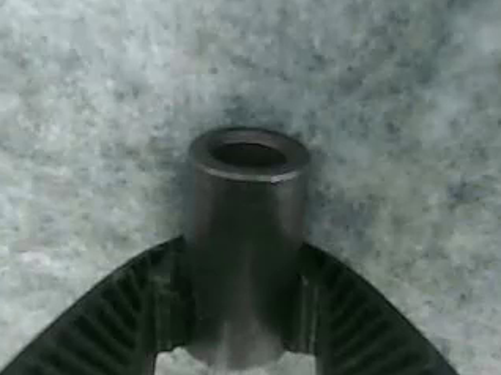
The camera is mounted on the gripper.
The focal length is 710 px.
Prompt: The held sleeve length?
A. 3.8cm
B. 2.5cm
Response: A.

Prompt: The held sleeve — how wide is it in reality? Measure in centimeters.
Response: 1.7cm

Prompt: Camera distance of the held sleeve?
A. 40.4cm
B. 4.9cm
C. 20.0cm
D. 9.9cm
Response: D.

